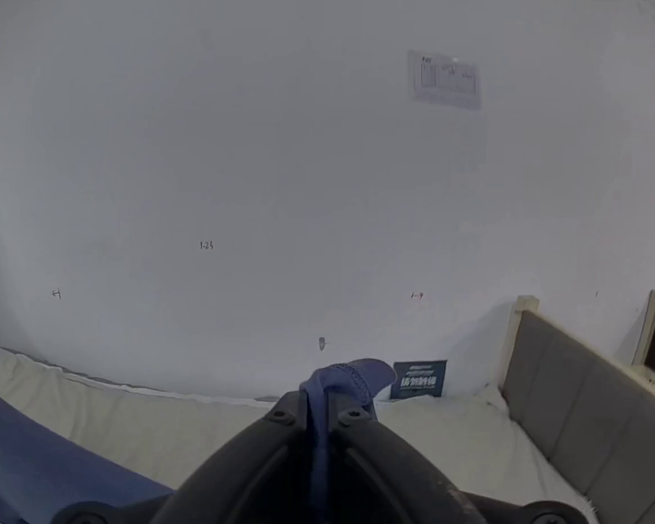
Estimate how far from the lens the spot at pixel <381, 190> is.
A. 415 millimetres B. 846 millimetres C. 204 millimetres
B. 846 millimetres

What's nearer the camera in this picture, the spot at pixel <294, 22> or the spot at pixel <140, 274>?
A. the spot at pixel <294, 22> B. the spot at pixel <140, 274>
A. the spot at pixel <294, 22>

what depth is the spot at pixel <91, 70> at
A. 732 millimetres B. 1169 millimetres
A. 732 millimetres

I want to know how far the spot at pixel <62, 316> is from the camera.
A. 891 millimetres B. 1850 millimetres
A. 891 millimetres

The spot at pixel <231, 310> is less than 390 millimetres from camera, true?
A. No B. Yes
A. No

How far off is the spot at pixel <102, 65> from whoever took this picture?
A. 214 millimetres B. 116 millimetres C. 732 millimetres D. 396 millimetres
C. 732 millimetres

Distance, the spot at pixel <102, 65> to the spot at pixel <381, 190>?
A. 1971 millimetres B. 3972 millimetres C. 978 millimetres
C. 978 millimetres

